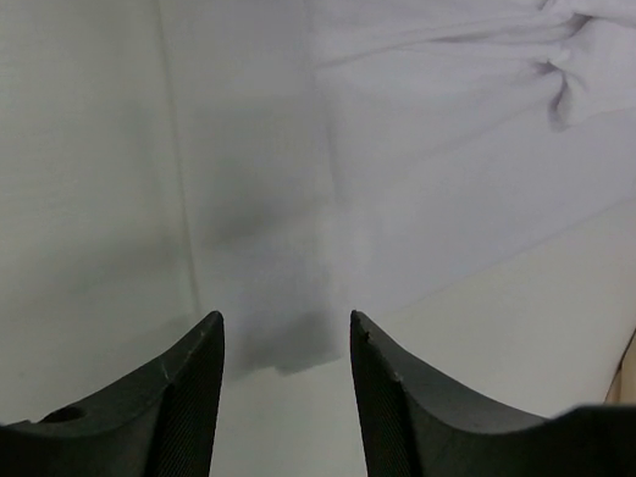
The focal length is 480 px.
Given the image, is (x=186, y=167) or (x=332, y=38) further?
(x=332, y=38)

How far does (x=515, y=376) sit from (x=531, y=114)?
6.70 inches

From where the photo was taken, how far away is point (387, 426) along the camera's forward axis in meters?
0.095

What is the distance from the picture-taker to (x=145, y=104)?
15.7cm

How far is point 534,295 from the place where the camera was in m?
0.326

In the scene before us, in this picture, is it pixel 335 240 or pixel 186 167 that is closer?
pixel 186 167

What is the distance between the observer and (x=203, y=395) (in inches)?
4.37

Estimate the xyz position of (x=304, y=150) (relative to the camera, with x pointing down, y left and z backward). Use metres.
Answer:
(-0.036, 0.006, -0.197)

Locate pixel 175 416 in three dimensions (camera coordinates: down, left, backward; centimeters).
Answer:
(3.3, 2.6, -8.5)

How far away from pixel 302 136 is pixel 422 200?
0.081 m

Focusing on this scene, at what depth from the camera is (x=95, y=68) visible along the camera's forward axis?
0.146 metres

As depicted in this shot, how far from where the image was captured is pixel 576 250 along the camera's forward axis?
1.170 feet

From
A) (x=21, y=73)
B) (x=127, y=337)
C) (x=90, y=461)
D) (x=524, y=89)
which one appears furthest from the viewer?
(x=524, y=89)

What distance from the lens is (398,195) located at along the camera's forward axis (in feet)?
0.768

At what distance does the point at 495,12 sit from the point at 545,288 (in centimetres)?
18.1

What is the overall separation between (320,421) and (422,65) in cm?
17.6

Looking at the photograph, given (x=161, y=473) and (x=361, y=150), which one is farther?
(x=361, y=150)

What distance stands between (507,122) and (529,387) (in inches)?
7.28

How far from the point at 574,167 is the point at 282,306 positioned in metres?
0.245

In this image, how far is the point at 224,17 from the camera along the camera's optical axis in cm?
17.0

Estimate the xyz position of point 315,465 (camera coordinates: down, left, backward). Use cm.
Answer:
(10.8, 0.1, -22.2)

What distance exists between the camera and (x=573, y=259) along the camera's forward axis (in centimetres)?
35.4

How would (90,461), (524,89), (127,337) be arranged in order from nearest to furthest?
(90,461) → (127,337) → (524,89)
